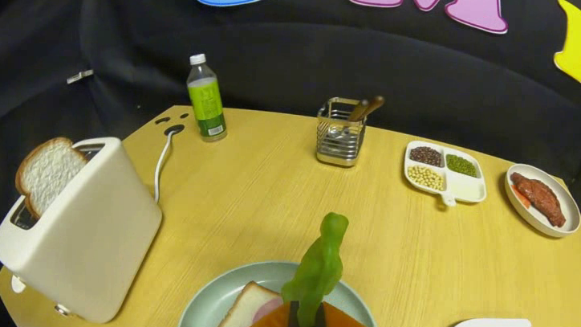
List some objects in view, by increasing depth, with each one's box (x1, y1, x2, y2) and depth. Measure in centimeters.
white divided tray: [403, 141, 487, 206], 41.4 cm
metal wire basket: [315, 97, 366, 166], 43.4 cm
green bottle: [187, 54, 227, 141], 43.8 cm

